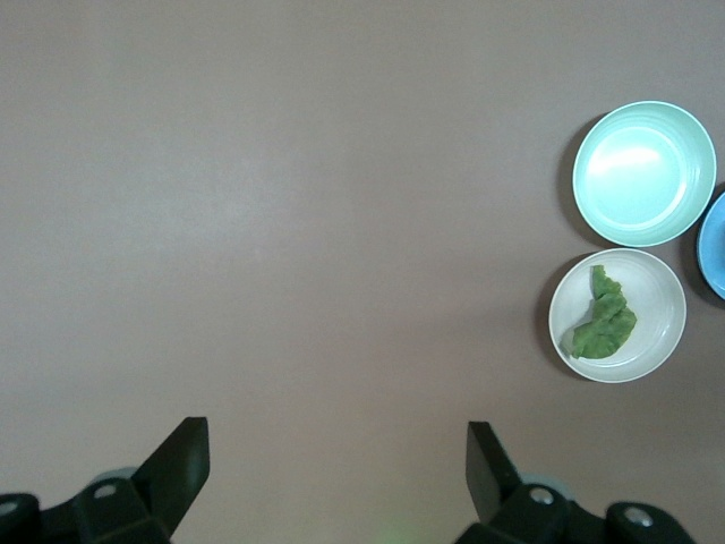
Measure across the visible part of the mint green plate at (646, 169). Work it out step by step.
Physical size ≈ 19.7 cm
Opposite edges: (644, 102), (644, 246)
Size in pixels = 246 − 102 = 144 px
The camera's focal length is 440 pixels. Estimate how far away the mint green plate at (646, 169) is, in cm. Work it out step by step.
Depth = focal length × physical size ÷ size in pixels = 440 × 19.7 ÷ 144 = 60.2 cm
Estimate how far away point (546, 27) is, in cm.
60.5
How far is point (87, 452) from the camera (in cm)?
68.2
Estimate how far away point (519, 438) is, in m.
0.676
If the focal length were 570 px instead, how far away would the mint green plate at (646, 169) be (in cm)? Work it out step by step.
Depth = focal length × physical size ÷ size in pixels = 570 × 19.7 ÷ 144 = 78.0 cm
